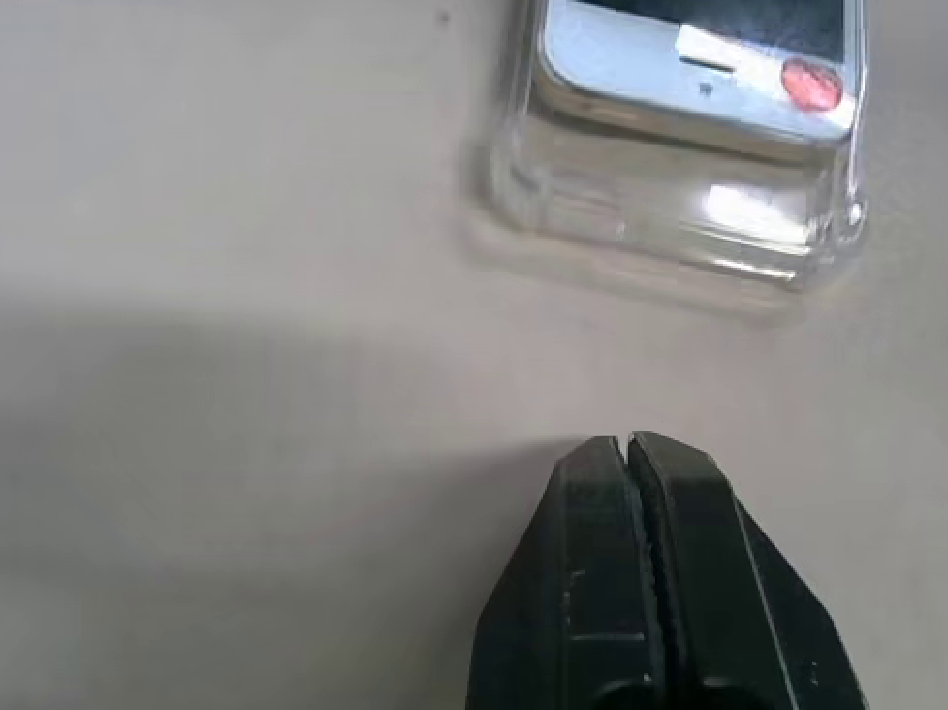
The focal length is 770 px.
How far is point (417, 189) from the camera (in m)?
0.115
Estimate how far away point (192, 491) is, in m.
0.098
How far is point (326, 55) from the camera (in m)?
0.119
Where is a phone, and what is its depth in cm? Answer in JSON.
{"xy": [741, 59], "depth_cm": 11.7}
